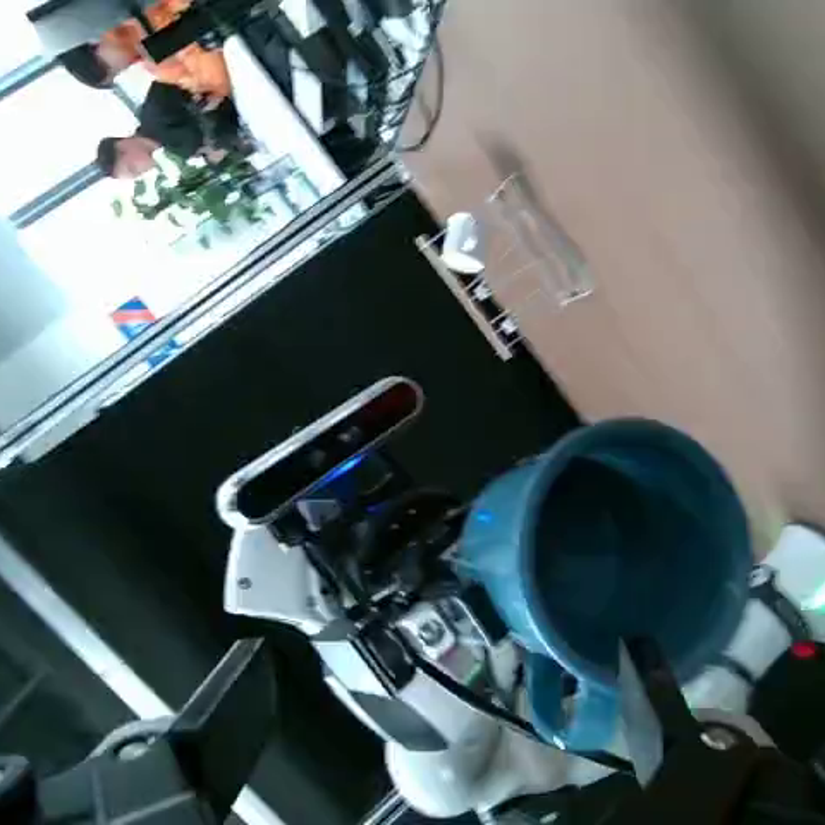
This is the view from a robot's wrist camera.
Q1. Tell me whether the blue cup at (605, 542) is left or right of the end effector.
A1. right

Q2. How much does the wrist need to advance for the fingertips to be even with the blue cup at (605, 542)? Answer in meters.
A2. 0.080

